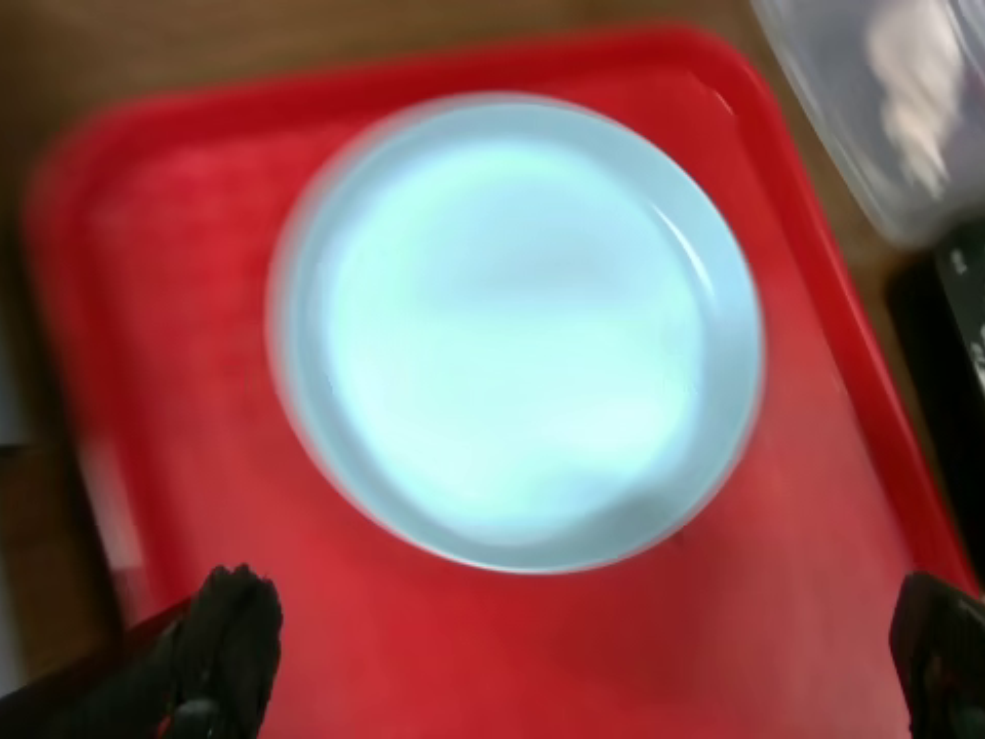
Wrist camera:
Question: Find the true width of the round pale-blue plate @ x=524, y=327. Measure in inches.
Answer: 7.7 inches

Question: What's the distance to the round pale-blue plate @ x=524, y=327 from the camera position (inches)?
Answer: 10.6 inches

